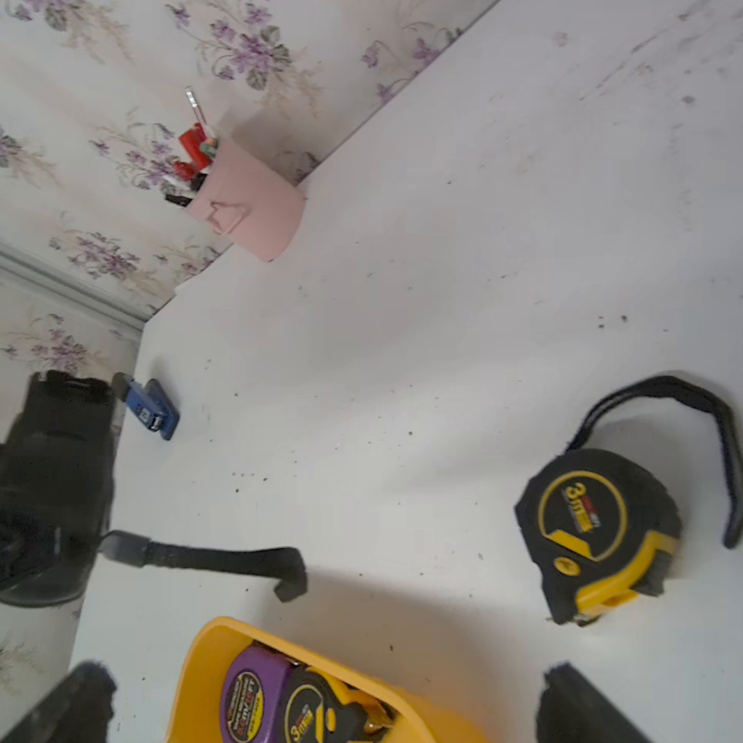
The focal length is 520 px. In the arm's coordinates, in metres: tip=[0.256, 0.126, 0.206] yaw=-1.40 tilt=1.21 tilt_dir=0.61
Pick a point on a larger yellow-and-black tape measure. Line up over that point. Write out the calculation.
Larger yellow-and-black tape measure: at (598, 513)
Going straight down, the gripper lands at: (692, 719)
Error right in the picture ≈ -0.002 m
Error up in the picture ≈ 0.071 m
Picture right, in the arm's axes = (cos(yaw), sin(yaw)) = (cos(-1.40), sin(-1.40)) = (0.170, -0.985)
Picture up, in the arm's axes = (-sin(yaw), cos(yaw)) = (0.985, 0.170)
Move = error right × picture right + error up × picture up = -0.002 × (0.170, -0.985) + 0.071 × (0.985, 0.170) = (0.070, 0.014) m
Goal = tip + move = (0.256, 0.126) + (0.070, 0.014) = (0.326, 0.140) m
Length of the move = √(0.070² + 0.014²) = 0.071 m
Lined up before the move (within 0.02 m)? 0.071 ≥ 0.02, so no
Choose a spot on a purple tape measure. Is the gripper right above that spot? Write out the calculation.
Purple tape measure: at (259, 671)
Going straight down, the gripper lands at: (692, 719)
Error right in the picture ≈ -0.246 m
Error up in the picture ≈ 0.028 m
Picture right, in the arm's axes = (cos(yaw), sin(yaw)) = (cos(-1.40), sin(-1.40)) = (0.170, -0.985)
Picture up, in the arm's axes = (-sin(yaw), cos(yaw)) = (0.985, 0.170)
Move = error right × picture right + error up × picture up = -0.246 × (0.170, -0.985) + 0.028 × (0.985, 0.170) = (-0.014, 0.247) m
Goal = tip + move = (0.256, 0.126) + (-0.014, 0.247) = (0.242, 0.373) m
Length of the move = √((-0.014)² + 0.247²) = 0.247 m
Lined up (within 0.02 m)? 0.247 ≥ 0.02, so no
